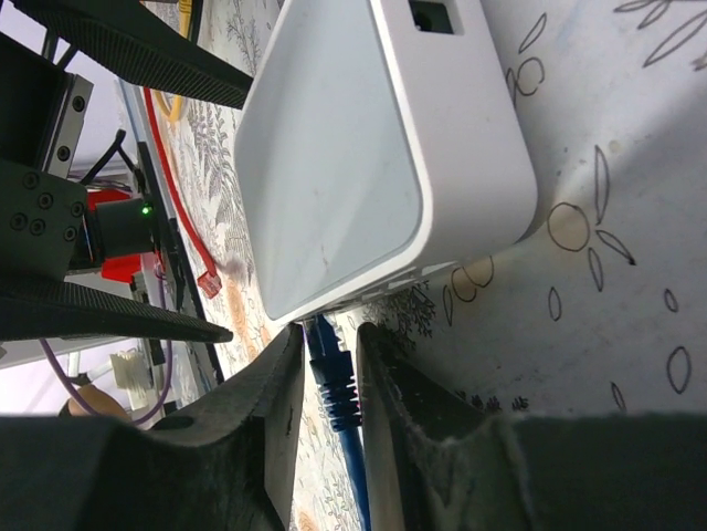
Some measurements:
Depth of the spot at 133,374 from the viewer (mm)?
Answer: Approximately 2274 mm
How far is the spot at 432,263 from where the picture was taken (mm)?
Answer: Approximately 82 mm
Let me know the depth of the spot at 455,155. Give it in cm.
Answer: Approximately 7.4 cm
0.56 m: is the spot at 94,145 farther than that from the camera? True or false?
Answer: True
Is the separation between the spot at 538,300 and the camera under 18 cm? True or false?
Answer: True
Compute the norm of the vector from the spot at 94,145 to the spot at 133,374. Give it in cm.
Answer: Approximately 179.2 cm
